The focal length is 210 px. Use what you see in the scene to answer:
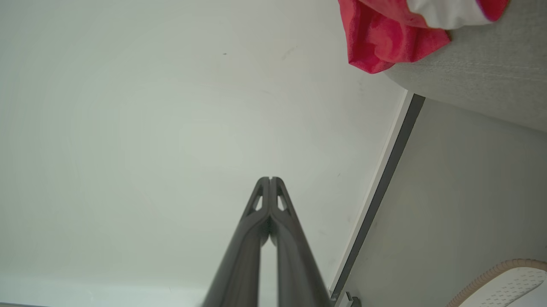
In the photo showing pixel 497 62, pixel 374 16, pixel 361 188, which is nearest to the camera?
pixel 497 62

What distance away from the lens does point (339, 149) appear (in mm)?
686

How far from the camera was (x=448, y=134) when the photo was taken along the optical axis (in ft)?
1.758

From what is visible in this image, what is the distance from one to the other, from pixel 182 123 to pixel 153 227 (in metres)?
0.451

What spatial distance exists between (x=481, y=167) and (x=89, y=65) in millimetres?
990

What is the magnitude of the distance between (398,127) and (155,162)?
77.9cm

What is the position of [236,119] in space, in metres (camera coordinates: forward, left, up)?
(0.622, 0.105, 0.151)

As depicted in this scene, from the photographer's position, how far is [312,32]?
1.714 ft

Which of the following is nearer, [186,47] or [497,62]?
[497,62]

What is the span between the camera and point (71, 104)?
22.43 inches

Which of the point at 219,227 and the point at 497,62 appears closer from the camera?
the point at 497,62

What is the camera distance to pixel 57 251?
0.817 m

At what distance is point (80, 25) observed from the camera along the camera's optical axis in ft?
1.587

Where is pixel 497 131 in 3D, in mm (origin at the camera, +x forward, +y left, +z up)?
(420, -482, 81)

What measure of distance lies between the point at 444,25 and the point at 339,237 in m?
0.844

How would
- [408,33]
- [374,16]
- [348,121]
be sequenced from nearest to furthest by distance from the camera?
[408,33] < [374,16] < [348,121]

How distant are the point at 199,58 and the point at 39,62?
0.420 m

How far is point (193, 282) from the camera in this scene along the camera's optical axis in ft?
3.224

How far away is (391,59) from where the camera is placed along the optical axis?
0.229m

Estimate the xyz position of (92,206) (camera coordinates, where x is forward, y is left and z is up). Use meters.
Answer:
(0.735, 0.643, -0.132)

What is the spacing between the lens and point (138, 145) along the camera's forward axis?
64.4 cm

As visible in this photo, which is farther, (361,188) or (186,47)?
(361,188)

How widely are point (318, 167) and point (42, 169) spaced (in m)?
0.904
